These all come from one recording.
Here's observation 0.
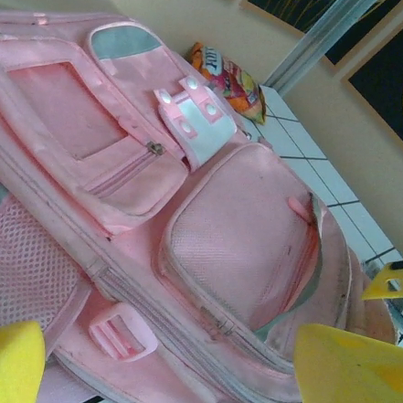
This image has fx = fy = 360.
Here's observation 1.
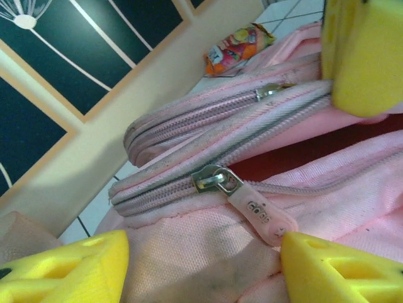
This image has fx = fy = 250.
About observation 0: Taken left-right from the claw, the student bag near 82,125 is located 6.2 centimetres left.
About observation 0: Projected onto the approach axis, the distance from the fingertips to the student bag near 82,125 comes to 19.8 centimetres.
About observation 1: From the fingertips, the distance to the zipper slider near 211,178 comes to 2.6 centimetres.
